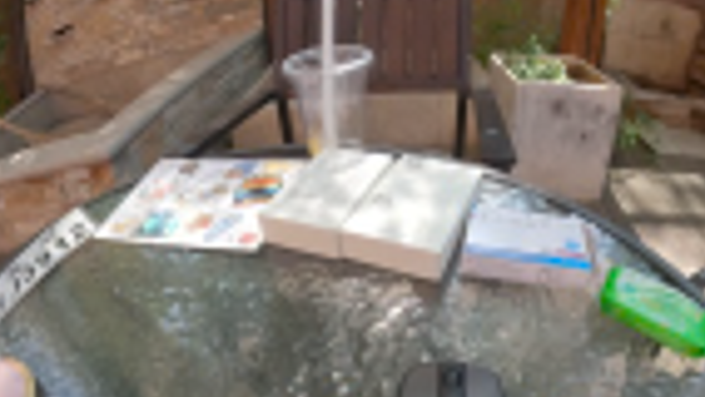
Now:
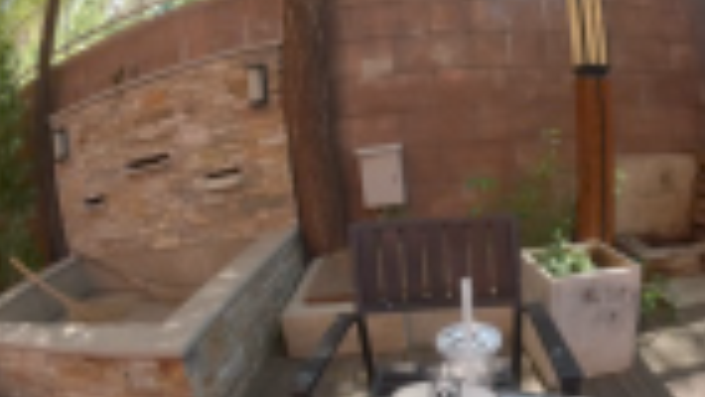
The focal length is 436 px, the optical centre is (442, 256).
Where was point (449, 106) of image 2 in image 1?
out of view
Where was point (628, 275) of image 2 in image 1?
[606, 94]
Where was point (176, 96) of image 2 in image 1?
out of view
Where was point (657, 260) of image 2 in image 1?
[645, 101]
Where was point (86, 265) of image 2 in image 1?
[52, 97]
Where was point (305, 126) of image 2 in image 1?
out of view
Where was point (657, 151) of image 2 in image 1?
out of view
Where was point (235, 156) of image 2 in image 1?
out of view
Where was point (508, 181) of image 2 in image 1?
out of view
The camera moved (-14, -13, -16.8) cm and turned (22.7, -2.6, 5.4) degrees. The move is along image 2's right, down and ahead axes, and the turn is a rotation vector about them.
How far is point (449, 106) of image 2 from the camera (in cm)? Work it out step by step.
Match in image 1: out of view, so can't triangulate
Estimated depth ≈ 327.0 cm
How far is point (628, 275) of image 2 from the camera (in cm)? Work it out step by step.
Match in image 1: (606, 94)
Lens distortion: too large to triangulate
Estimated depth ≈ 172.6 cm
